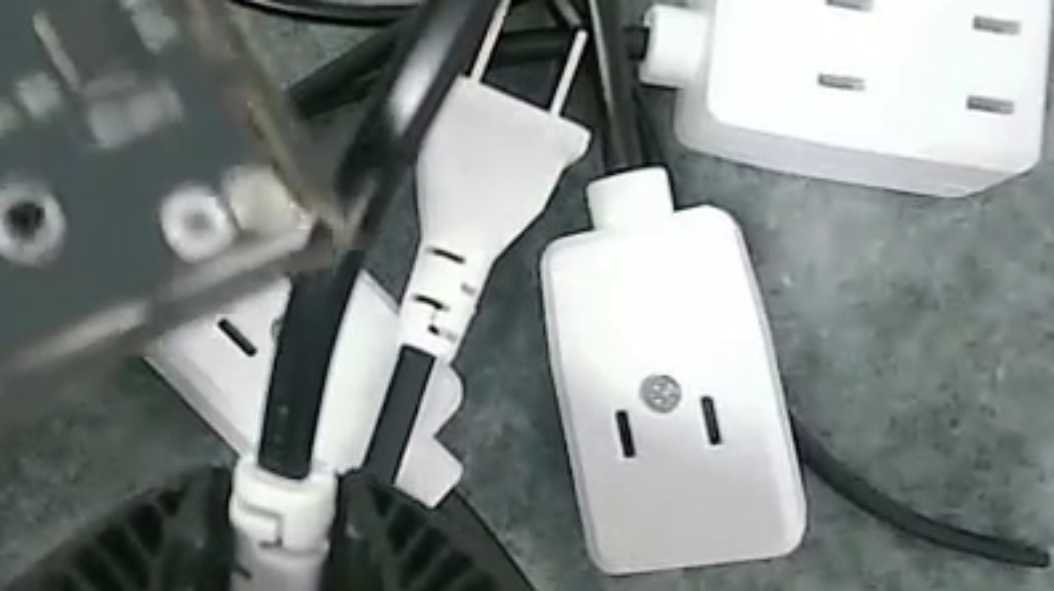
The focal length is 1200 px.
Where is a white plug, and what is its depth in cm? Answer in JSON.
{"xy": [884, 73], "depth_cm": 17.3}
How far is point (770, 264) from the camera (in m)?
0.19
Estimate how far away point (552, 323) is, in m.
0.18
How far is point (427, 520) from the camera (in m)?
0.12
